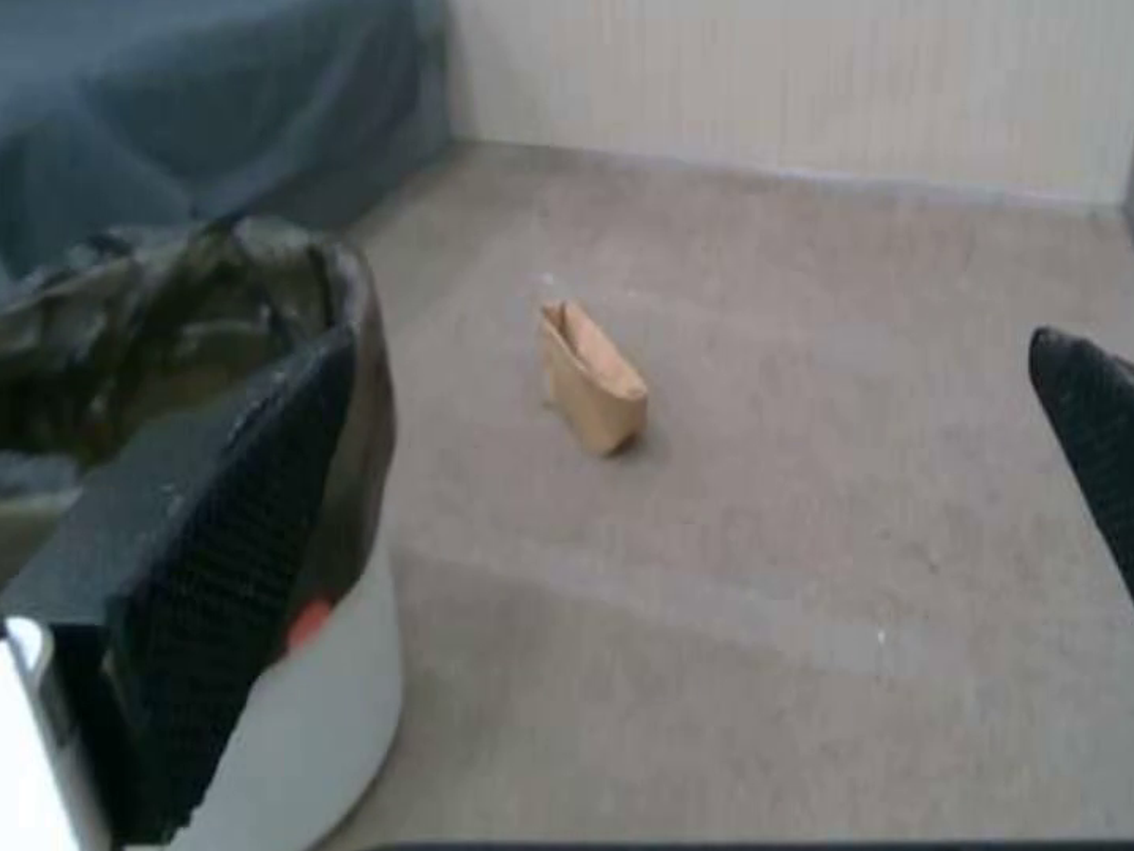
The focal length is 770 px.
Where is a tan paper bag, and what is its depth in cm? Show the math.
Location: (596, 387)
Edge pixels: (540, 321), (633, 436)
Apparent size = sqrt((633 - 540)**2 + (436 - 321)**2) = 148 px
Actual size ~ 16.8 cm
Distance = focal length * actual size / apparent size = 770 * 16.8 / 148 = 87.4 cm
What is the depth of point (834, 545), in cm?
73.5
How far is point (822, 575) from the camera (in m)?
0.708
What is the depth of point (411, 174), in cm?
152.3
